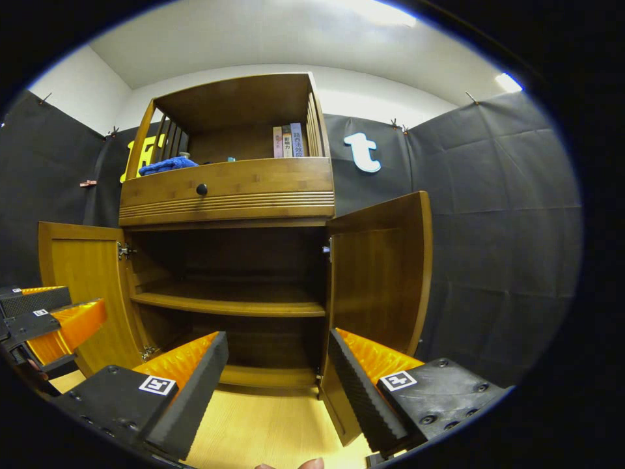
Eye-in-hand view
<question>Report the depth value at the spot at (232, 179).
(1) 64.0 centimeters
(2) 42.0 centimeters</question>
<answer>2</answer>
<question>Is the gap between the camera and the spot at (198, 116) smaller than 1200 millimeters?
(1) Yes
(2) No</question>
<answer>1</answer>
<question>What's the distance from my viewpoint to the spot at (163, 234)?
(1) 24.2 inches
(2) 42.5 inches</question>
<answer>1</answer>
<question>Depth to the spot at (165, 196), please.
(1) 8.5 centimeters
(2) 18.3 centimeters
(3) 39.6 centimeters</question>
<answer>3</answer>
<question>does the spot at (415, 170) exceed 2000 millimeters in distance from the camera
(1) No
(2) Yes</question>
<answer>1</answer>
